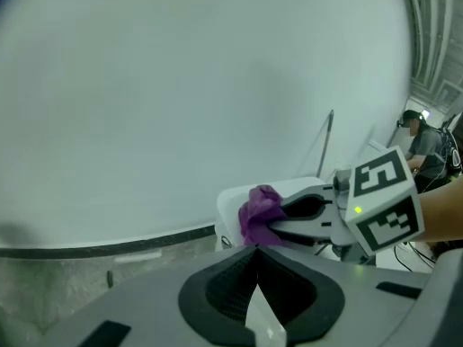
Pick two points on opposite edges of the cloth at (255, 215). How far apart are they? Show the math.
True size: about 7.5 cm
Opposite edges: (238, 215), (285, 215)
Size in pixels = 285 - 238 = 47 px
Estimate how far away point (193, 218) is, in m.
0.677
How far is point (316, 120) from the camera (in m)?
0.698
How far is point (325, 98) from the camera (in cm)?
63.2
